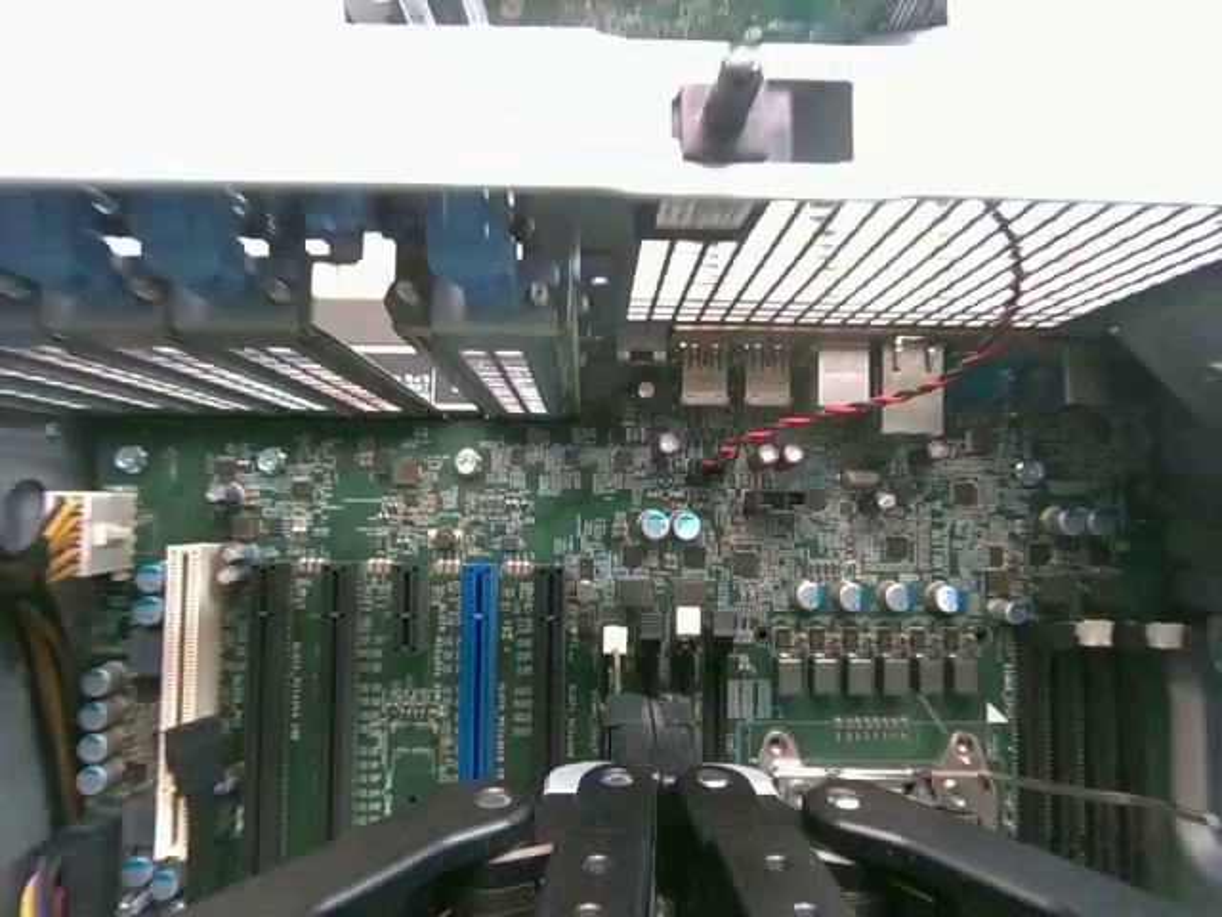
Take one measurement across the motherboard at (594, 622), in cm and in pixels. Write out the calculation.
True span: about 32.2 cm
Edges: (97, 655), (1160, 586)
Span in the image = sqrt((1160 - 97)^2 + (655 - 586)^2) = 1065 px
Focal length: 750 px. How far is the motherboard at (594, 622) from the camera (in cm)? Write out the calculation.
Distance from the camera = focal length * true span / span in the image = 750 * 32.2 / 1065 = 22.7 cm
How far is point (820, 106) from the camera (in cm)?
7.8
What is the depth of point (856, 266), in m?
0.147
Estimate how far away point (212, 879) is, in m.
0.210
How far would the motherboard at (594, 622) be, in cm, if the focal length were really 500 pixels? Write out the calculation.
Distance from the camera = focal length * true span / span in the image = 500 * 32.2 / 1065 = 15.1 cm
